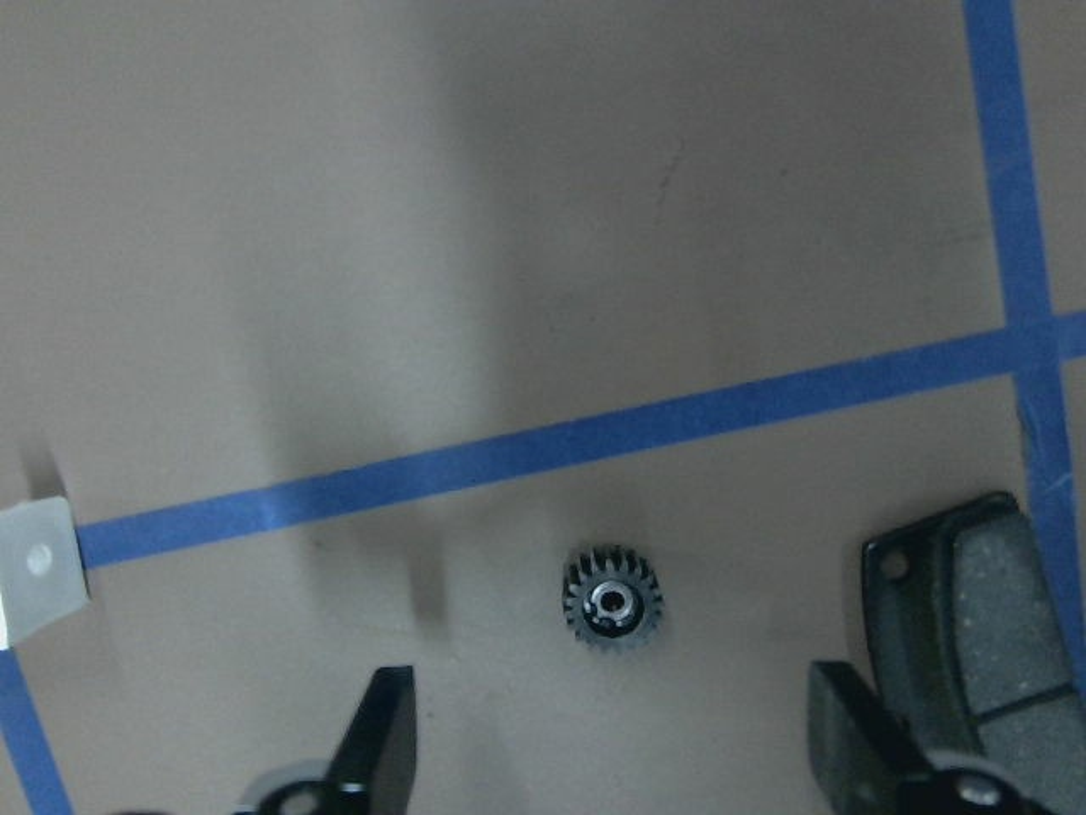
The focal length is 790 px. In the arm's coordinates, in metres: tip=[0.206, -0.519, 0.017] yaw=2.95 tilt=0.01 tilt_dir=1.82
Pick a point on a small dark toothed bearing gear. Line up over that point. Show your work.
Small dark toothed bearing gear: pixel (613, 601)
Going straight down, the gripper lands at: (601, 650)
Error right in the picture ≈ 0.002 m
Error up in the picture ≈ 0.014 m
Picture right, in the arm's axes = (cos(yaw), sin(yaw)) = (cos(2.95), sin(2.95)) = (-0.982, 0.190)
Picture up, in the arm's axes = (-sin(yaw), cos(yaw)) = (-0.190, -0.982)
Move = error right × picture right + error up × picture up = 0.002 × (-0.982, 0.190) + 0.014 × (-0.190, -0.982) = (-0.005, -0.013) m
Target = tip + move = (0.206, -0.519) + (-0.005, -0.013) = (0.201, -0.532) m
Length of the move = √((-0.005)² + (-0.013)²) = 0.014 m
Lined up before the move (within 0.02 m)? 0.014 < 0.02, so yes
